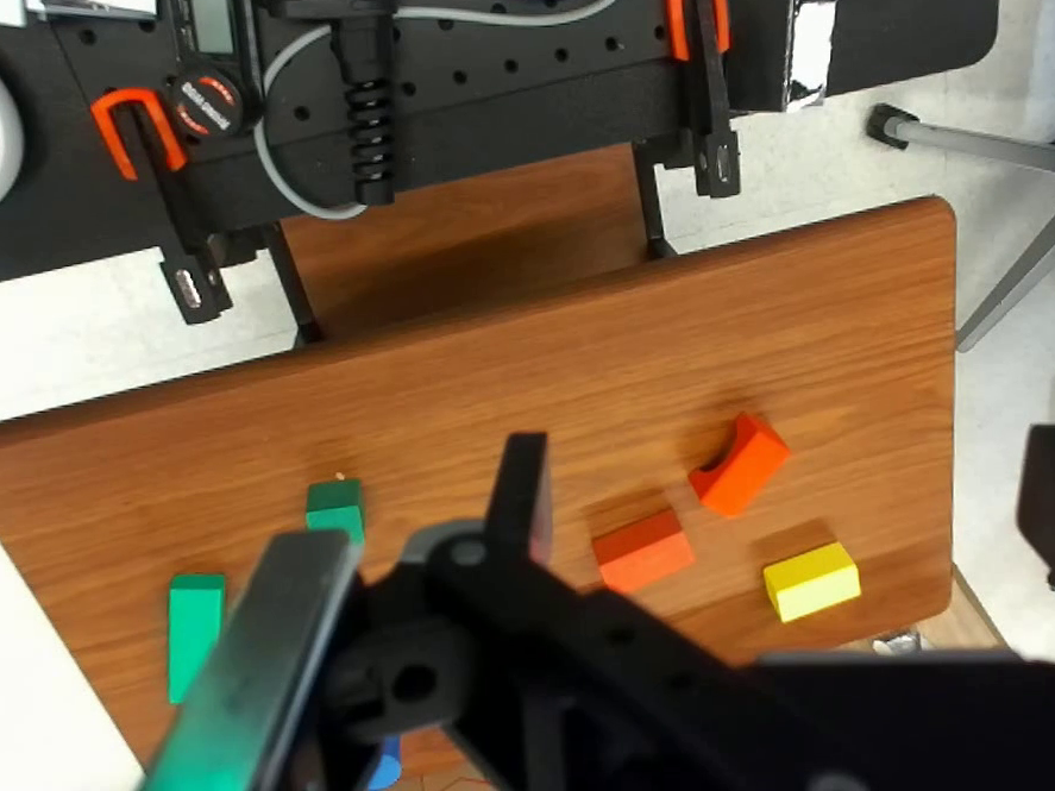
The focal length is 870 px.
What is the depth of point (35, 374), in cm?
119.5
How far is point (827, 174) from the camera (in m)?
1.348
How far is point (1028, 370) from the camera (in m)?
1.609
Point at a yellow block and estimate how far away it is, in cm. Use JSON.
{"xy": [809, 581], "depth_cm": 62.3}
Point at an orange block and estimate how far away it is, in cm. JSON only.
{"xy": [729, 483], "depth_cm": 57.4}
